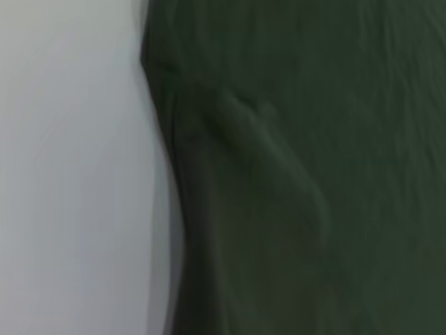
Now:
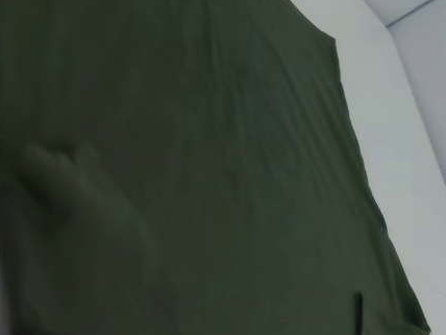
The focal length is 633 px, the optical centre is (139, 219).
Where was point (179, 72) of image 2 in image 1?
[352, 49]
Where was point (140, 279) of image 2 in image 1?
[311, 246]
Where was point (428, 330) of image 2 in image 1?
out of view
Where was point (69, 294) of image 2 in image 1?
[248, 246]
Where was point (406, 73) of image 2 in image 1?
out of view
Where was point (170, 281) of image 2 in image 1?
[339, 255]
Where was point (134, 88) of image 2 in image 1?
[310, 57]
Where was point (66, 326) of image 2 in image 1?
[245, 276]
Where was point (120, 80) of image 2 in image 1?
[297, 48]
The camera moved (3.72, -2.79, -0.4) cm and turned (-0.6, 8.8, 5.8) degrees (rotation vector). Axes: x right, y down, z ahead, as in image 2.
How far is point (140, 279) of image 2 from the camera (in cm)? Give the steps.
In image 1: (311, 246)
Lens distortion: small
Without the rotation = (311, 246) rotated by (0.6, -8.8, -5.8) degrees = (212, 226)
Parallax in x = 212 - 140 = 72 px
Pixels from centre = 212 - 139 = 73 px
Depth = (focal length × move right - pixels from centre × move ahead) / parallax = (633 × 3.72 - 73 × (-0.4)) / 72 = (2354.76 - (-29.2)) / 72 = 2383.96 / 72 = 33.1 cm
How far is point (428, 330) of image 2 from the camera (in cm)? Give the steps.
In image 1: out of view, so can't triangulate
Estimated depth ≈ 60.6 cm
